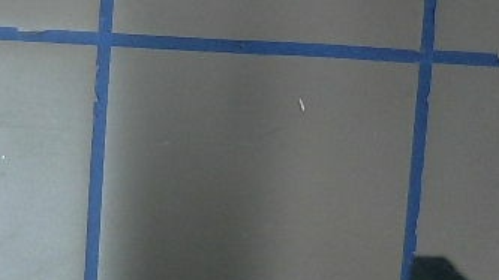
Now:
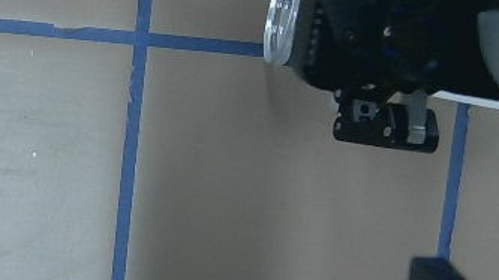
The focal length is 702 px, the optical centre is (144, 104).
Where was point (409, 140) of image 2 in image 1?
moved
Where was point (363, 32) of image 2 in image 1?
moved
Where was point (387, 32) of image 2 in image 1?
moved
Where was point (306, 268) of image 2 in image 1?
[276, 259]
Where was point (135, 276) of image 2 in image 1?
[108, 273]
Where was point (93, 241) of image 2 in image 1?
[65, 241]
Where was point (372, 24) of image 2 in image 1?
moved
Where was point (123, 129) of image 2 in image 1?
[90, 129]
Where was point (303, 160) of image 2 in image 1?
[268, 153]
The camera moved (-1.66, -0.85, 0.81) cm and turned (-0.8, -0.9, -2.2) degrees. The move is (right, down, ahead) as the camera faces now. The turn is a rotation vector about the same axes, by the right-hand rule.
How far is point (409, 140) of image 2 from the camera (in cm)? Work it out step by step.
In image 1: it moved, so can't triangulate
Depth by eye ≈ 32.8 cm
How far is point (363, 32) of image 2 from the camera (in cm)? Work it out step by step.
In image 1: it moved, so can't triangulate
Depth by eye ≈ 26.4 cm
